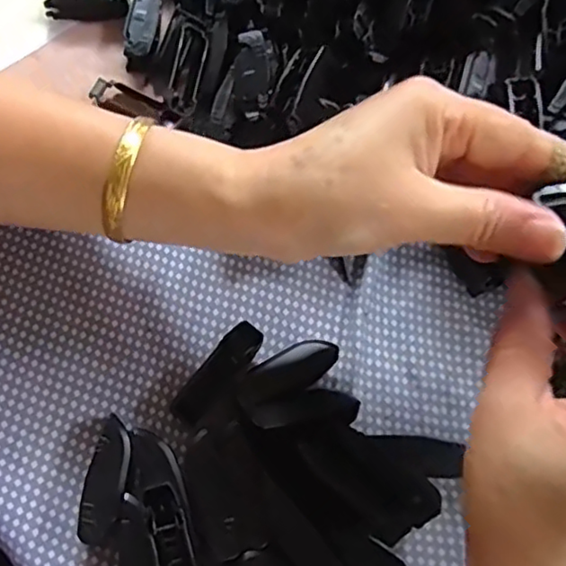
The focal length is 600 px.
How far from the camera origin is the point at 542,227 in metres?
0.215

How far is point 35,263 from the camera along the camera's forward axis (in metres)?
0.293

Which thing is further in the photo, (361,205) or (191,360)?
(191,360)

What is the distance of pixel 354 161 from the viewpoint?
21.2 centimetres

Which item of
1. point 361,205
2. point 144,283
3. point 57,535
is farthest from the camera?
point 144,283

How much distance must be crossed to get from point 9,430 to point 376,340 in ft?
0.611

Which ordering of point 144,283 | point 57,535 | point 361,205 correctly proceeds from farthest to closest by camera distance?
point 144,283 → point 57,535 → point 361,205

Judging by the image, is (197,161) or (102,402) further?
(102,402)

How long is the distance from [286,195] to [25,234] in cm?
15.7

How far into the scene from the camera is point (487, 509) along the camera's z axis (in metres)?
0.216

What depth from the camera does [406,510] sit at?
0.884ft

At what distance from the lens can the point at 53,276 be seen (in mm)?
293

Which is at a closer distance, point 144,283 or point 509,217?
point 509,217

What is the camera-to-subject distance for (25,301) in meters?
0.286

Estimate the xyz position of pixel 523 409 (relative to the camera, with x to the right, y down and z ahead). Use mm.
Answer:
(76, 41, 215)

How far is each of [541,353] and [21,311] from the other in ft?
0.738

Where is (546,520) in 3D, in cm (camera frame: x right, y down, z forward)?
(7.9, 7.3, 20.3)

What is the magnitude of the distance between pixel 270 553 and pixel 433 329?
0.452 ft

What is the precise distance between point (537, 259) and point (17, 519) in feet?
0.783

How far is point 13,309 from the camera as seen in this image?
28.4 centimetres

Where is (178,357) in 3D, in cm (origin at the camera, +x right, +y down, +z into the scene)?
(-5.2, 3.7, 29.3)

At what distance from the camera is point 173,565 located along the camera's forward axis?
24.7 cm

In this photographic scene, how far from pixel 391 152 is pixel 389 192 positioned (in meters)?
0.014
